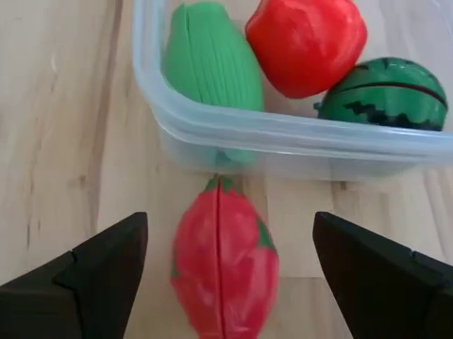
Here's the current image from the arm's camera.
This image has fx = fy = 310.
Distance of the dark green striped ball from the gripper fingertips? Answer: Approximately 9.8 cm.
